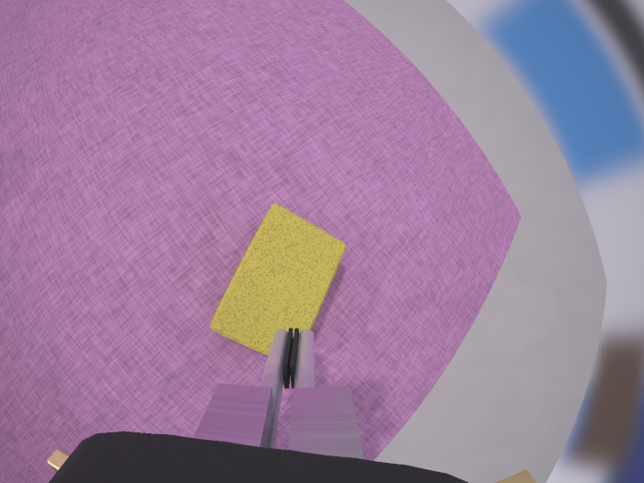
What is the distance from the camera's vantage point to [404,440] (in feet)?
3.889

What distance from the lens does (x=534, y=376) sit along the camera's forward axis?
1.741 meters

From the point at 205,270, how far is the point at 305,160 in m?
0.127

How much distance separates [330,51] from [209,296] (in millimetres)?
299

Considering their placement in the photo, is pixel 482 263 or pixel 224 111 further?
pixel 482 263

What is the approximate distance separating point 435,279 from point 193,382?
24.2 cm

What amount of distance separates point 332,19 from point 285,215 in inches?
12.46

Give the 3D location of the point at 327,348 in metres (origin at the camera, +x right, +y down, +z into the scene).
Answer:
(0.004, 0.087, 0.213)

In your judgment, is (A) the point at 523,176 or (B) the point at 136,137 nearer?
(B) the point at 136,137

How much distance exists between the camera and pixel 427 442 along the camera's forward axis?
1234 millimetres

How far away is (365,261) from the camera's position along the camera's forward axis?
0.792ft

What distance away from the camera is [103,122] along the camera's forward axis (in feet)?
0.571

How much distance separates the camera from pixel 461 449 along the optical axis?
131.5cm

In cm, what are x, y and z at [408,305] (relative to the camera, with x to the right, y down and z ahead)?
(8.2, 6.1, 25.0)

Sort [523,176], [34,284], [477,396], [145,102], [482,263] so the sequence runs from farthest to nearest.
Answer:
[523,176]
[477,396]
[482,263]
[145,102]
[34,284]

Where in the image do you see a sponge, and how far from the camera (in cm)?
(278, 281), 17.0 cm

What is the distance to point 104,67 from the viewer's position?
17.8 centimetres

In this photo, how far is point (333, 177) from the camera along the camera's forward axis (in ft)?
0.806
